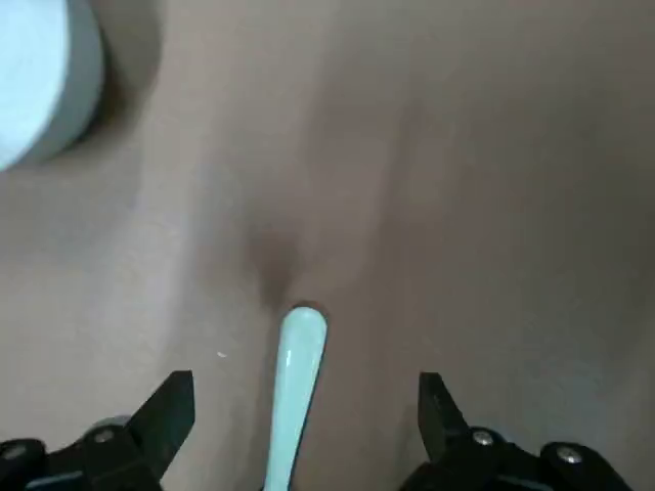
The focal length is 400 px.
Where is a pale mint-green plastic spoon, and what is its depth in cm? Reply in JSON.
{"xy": [303, 332], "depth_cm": 20.2}
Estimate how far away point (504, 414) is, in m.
0.21
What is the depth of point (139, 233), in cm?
19.7
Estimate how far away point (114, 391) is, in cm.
21.1
